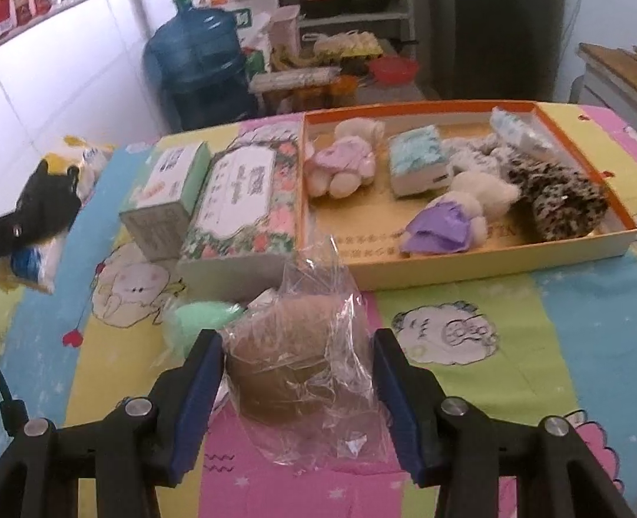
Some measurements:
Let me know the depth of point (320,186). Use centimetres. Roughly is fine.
32 centimetres
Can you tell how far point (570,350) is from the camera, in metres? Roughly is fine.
0.21 metres
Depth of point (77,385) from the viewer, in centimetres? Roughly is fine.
24 centimetres
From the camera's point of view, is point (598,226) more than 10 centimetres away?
Yes
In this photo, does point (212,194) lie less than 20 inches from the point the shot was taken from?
Yes
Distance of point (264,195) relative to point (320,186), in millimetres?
70 millimetres
